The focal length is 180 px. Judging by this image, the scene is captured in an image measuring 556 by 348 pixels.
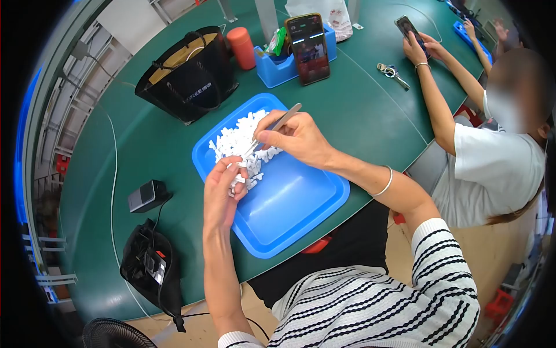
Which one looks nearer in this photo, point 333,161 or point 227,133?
point 333,161

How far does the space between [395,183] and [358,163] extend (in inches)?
3.25

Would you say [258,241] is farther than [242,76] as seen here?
No

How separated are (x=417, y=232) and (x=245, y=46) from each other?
1.682ft

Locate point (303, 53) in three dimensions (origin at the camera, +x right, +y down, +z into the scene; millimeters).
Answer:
(32, -245, 311)

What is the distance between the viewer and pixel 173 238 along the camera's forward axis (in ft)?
1.061

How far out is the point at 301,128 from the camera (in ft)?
0.793

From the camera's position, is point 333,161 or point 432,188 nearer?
point 333,161

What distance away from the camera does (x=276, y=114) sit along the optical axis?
0.772 feet

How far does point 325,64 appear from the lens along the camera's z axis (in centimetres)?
34.3

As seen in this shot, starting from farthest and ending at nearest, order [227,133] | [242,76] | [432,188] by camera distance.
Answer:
[432,188] > [242,76] > [227,133]

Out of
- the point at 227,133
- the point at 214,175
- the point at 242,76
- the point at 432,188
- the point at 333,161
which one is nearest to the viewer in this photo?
the point at 333,161

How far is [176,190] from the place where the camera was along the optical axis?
37.5 centimetres

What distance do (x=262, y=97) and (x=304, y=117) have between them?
0.532 ft

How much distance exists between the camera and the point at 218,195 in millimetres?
267

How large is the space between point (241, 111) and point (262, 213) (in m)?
0.215

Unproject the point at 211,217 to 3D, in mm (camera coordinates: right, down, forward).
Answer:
(-124, 74, 261)

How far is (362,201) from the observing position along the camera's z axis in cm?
32.7

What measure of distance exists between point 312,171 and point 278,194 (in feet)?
0.265

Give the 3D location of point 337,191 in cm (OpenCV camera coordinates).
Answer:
(9.4, 3.8, 32.5)

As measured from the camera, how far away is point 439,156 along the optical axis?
43.2 centimetres

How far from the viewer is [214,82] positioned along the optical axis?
1.059ft

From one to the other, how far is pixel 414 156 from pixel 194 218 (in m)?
0.538
